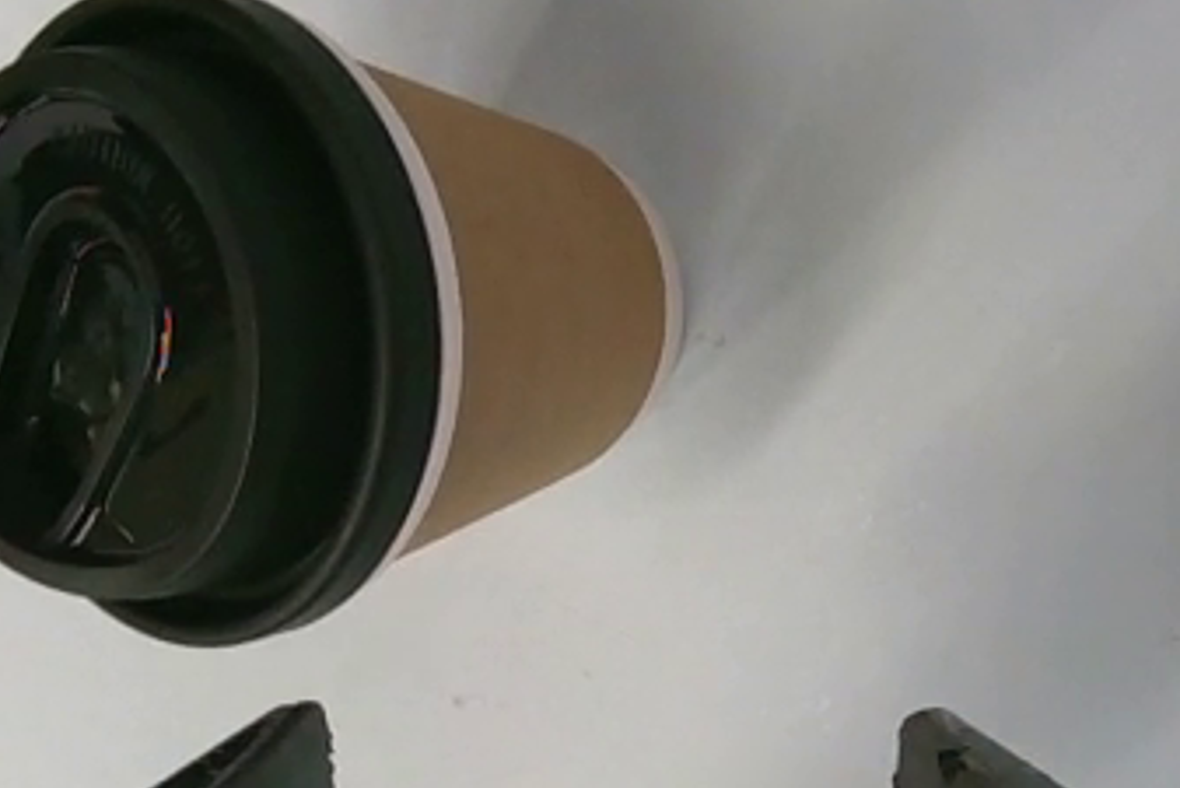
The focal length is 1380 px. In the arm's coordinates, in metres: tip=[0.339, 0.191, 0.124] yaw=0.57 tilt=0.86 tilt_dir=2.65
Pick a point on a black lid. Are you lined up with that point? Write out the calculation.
Black lid: at (180, 316)
Going straight down, the gripper lands at: (921, 586)
Offset right in the image ~ -0.062 m
Offset up in the image ~ 0.046 m
Image right, in the arm's axes = (cos(yaw), sin(yaw)) = (cos(0.57), sin(0.57)) = (0.842, 0.540)
Image up, in the arm's axes = (-sin(yaw), cos(yaw)) = (-0.540, 0.842)
Move = offset right * image right + offset up * image up = -0.062 * (0.842, 0.540) + 0.046 * (-0.540, 0.842) = (-0.077, 0.005) m
Target = tip + move = (0.339, 0.191) + (-0.077, 0.005) = (0.262, 0.196) m
Length of the move = sqrt((-0.077)**2 + 0.005**2) = 0.077 m
Lined up (within 0.02 m)? 0.077 >= 0.02, so no
